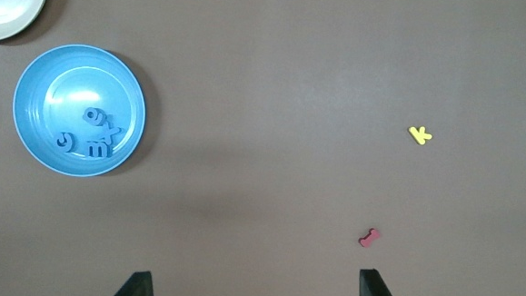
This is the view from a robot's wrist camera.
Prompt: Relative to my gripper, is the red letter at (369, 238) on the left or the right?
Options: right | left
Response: right

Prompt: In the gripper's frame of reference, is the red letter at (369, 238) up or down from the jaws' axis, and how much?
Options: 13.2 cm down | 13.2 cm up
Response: 13.2 cm down

